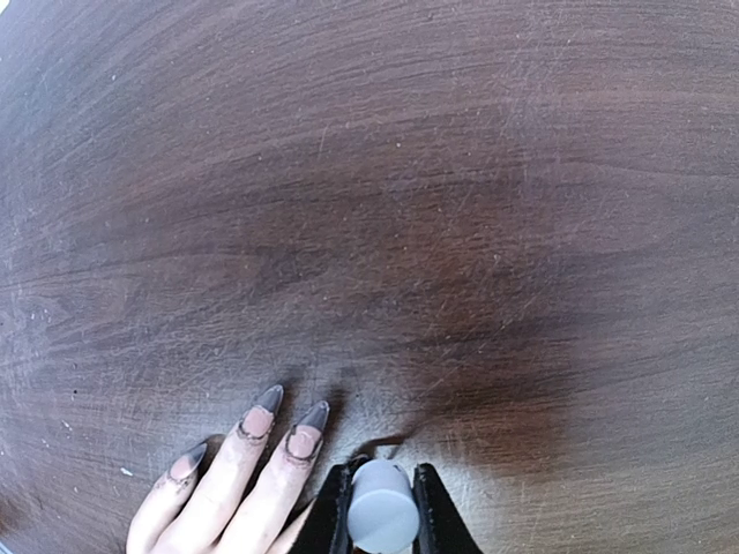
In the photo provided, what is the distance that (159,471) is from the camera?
15.7cm

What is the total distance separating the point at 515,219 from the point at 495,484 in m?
0.090

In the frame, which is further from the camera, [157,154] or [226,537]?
[157,154]

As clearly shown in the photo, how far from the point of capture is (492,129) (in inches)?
4.77

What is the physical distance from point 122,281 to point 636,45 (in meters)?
0.244

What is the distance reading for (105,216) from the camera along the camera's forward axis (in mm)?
168

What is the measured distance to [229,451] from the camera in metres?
0.123

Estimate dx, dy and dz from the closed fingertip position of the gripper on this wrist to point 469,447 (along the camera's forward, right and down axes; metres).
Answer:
(0.029, 0.030, 0.004)

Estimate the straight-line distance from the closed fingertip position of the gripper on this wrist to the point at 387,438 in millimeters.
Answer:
36

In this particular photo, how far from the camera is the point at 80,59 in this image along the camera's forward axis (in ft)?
0.616

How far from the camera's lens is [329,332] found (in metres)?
0.134

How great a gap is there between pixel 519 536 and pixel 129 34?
319 millimetres

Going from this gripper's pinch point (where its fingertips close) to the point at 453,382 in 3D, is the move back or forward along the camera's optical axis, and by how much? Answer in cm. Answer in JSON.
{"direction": "forward", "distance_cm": 3.1}

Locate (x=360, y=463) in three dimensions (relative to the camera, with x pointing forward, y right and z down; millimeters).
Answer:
(129, -5, 67)

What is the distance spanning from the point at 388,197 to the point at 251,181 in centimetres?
5.5

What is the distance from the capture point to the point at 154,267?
157mm

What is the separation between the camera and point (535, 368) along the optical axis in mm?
116

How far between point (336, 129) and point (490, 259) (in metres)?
0.071

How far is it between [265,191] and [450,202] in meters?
0.069

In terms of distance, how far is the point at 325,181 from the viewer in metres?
0.136

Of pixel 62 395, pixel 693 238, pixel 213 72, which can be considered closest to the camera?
pixel 693 238

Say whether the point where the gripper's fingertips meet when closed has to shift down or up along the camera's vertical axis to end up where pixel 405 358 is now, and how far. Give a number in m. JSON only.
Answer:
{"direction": "up", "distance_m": 0.027}

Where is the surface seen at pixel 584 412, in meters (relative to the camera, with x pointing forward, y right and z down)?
(0.111, 0.069, 0.045)

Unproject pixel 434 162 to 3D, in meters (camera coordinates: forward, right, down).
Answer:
(0.126, 0.020, -0.038)

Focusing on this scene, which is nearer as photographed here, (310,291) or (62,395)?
(310,291)

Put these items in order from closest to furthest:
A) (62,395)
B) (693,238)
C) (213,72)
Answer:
(693,238), (213,72), (62,395)

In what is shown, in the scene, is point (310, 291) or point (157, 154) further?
point (157, 154)
